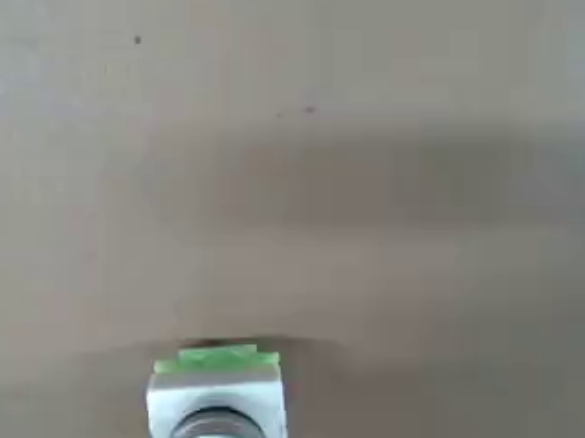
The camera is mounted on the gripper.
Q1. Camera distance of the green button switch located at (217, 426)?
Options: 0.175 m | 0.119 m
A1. 0.175 m

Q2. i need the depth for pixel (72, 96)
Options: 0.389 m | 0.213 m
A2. 0.213 m

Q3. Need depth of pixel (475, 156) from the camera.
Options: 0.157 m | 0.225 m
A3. 0.225 m

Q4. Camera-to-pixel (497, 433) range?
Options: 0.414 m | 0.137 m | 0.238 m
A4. 0.238 m

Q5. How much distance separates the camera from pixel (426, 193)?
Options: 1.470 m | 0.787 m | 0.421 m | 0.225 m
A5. 0.225 m

